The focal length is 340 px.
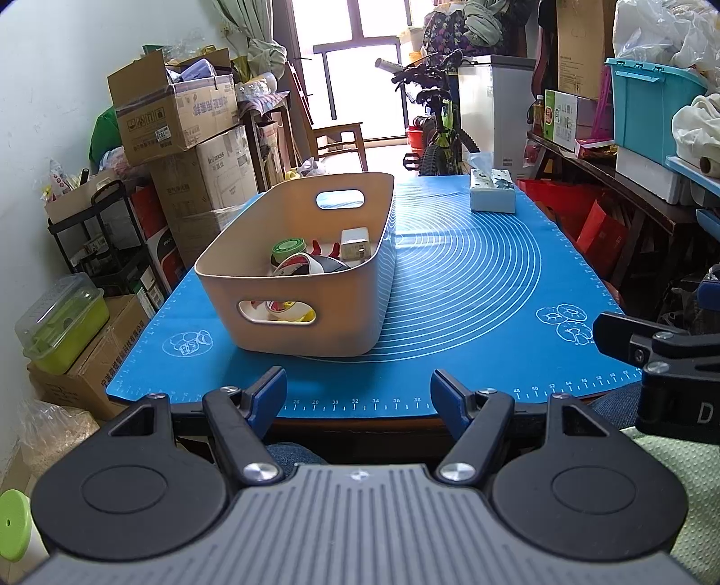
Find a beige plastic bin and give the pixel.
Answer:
(311,311)

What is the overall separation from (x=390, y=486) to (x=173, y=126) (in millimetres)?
1130

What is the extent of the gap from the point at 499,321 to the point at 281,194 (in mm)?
382

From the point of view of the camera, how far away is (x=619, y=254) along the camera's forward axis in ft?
2.668

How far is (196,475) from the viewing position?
0.053 meters

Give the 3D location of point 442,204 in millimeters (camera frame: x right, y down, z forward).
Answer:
(163, -187, 657)

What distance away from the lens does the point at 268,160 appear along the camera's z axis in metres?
1.669

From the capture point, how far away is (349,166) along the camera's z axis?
2379 millimetres

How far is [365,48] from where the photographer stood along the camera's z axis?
101.36 inches

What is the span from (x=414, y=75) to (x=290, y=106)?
967mm

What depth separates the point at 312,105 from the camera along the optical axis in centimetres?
284.6

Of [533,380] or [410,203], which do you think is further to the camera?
[410,203]

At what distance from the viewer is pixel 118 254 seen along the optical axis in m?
1.057

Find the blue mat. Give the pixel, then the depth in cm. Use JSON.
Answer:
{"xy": [473, 288], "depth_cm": 42.5}

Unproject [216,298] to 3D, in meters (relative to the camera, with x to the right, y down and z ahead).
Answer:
(-0.148, 0.003, 0.321)

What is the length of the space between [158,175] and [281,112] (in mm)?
1143

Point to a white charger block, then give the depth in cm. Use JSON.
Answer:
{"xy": [356, 243], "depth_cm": 50.2}

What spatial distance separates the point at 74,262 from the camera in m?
0.940

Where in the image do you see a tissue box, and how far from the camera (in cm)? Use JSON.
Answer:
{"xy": [492, 194], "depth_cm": 58.3}

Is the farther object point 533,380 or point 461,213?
point 461,213

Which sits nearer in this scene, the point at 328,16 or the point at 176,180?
the point at 176,180

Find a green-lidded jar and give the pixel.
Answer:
(288, 249)
